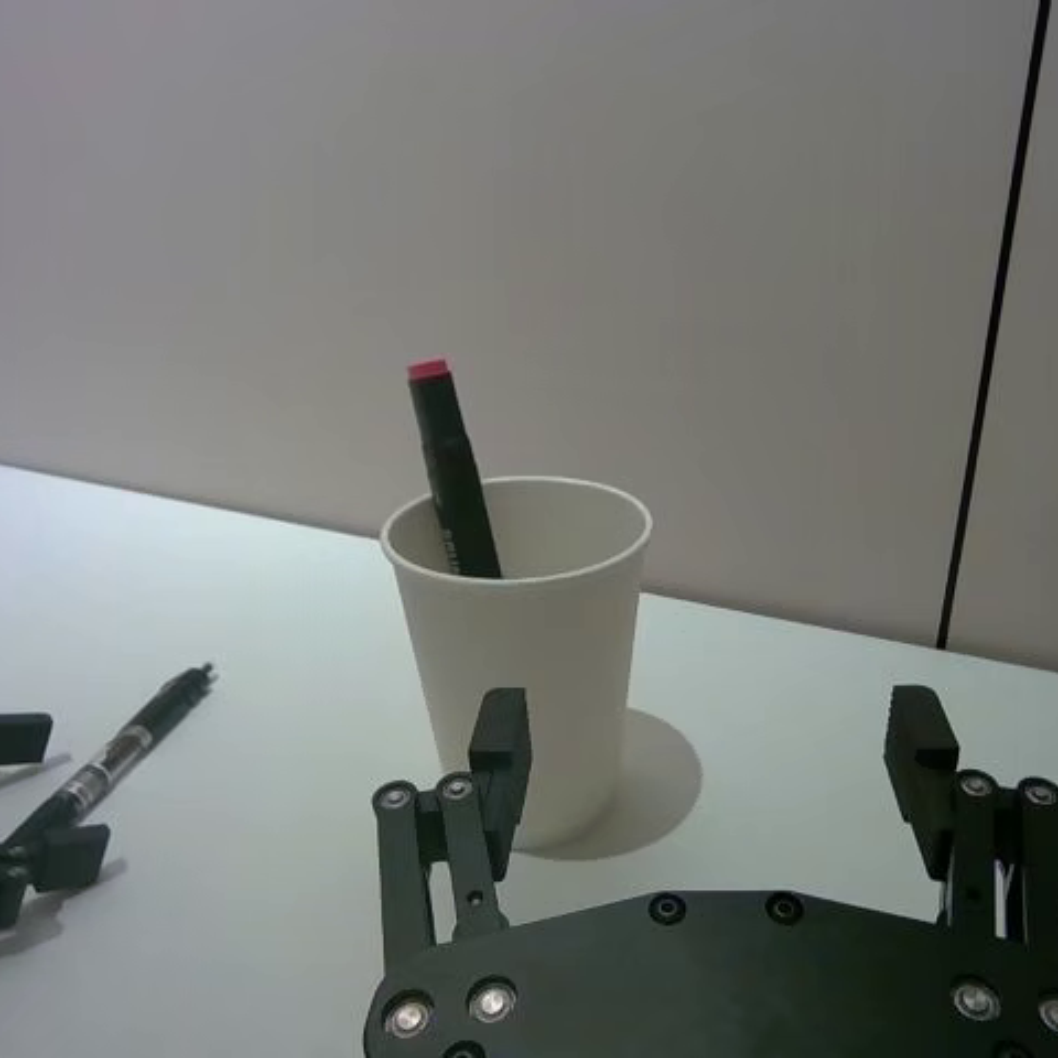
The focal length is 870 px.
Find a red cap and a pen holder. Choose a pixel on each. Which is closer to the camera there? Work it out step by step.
Red cap: pixel (433, 369), depth ≈ 29.4 cm
Pen holder: pixel (549, 629), depth ≈ 25.8 cm
Depths: 25.8 < 29.4
Answer: pen holder
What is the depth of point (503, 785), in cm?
15.1
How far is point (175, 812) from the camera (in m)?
0.318
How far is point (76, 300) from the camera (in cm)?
56.0
